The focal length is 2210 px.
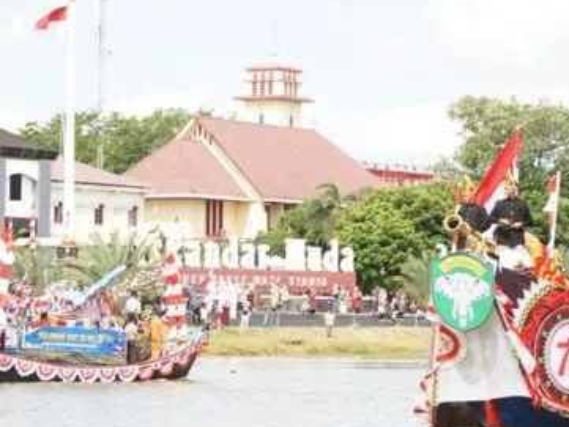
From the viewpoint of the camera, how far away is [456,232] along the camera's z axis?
92.0ft

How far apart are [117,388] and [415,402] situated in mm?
6977

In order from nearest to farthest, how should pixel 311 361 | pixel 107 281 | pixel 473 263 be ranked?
1. pixel 473 263
2. pixel 107 281
3. pixel 311 361

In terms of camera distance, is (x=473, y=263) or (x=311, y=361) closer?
(x=473, y=263)

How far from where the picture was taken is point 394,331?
78.2m

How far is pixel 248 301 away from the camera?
256 ft

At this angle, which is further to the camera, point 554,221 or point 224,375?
point 224,375

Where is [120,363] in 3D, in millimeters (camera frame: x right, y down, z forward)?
(-3648, 3333, 49129)

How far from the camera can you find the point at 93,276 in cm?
7030

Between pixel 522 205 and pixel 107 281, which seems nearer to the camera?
pixel 522 205

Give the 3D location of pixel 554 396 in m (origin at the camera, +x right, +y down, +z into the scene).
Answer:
(3.41, 2.31, 27.78)

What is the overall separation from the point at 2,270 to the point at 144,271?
25235 mm

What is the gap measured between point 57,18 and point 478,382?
1755 inches

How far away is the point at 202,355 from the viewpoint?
66127 mm

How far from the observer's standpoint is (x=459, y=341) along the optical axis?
27.7 metres

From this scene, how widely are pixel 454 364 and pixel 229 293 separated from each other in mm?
47933

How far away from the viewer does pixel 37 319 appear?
49.4 metres

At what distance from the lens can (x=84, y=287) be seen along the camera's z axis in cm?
6736

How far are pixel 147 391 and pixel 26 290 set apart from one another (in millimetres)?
14183

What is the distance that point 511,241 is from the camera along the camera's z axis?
29.3 meters

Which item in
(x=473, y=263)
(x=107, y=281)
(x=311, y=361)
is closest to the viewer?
(x=473, y=263)

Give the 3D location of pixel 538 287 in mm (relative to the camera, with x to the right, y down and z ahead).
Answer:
(3185, 929, 27619)

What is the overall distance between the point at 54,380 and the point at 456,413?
1971cm
